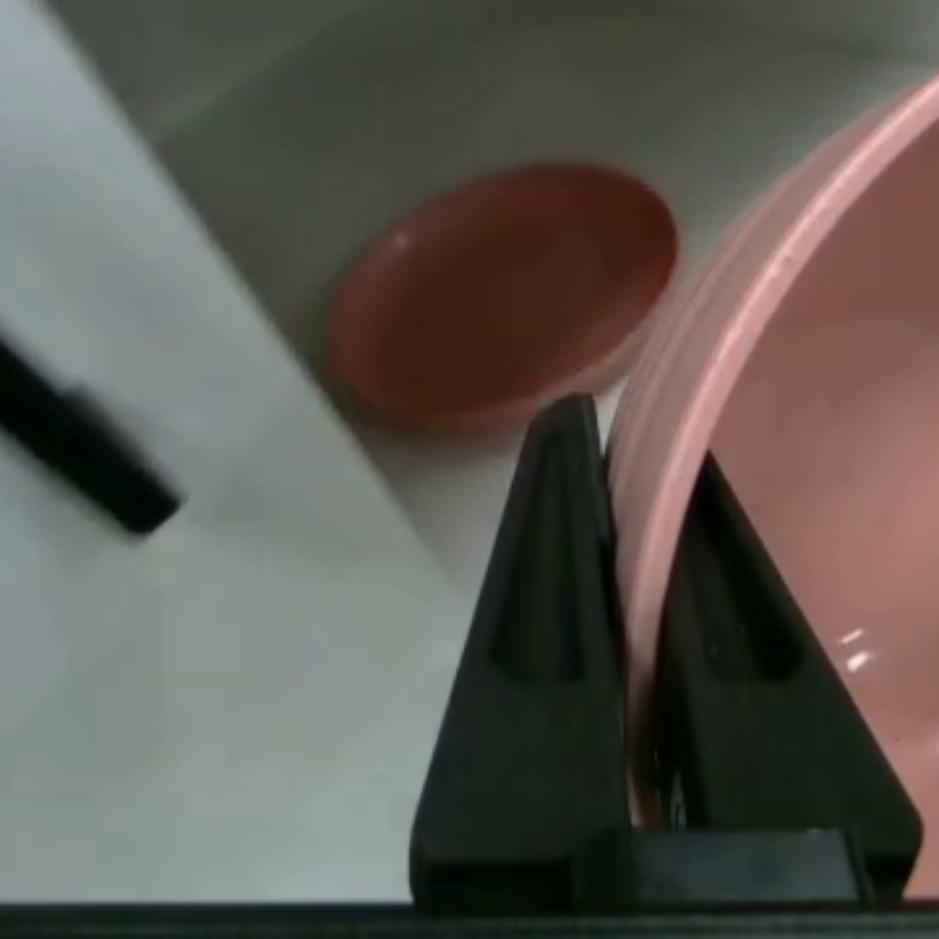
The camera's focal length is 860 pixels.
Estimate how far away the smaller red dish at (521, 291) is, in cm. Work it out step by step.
Real span ≈ 16.9 cm
Edges: (332, 367), (673, 231)
Span in the image = sqrt((673 - 332)^2 + (367 - 231)^2) = 367 px
Depth = focal length * real span / span in the image = 860 * 16.9 / 367 = 39.6 cm
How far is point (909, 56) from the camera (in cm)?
45.4
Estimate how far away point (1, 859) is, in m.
0.169
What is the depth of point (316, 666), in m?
0.214
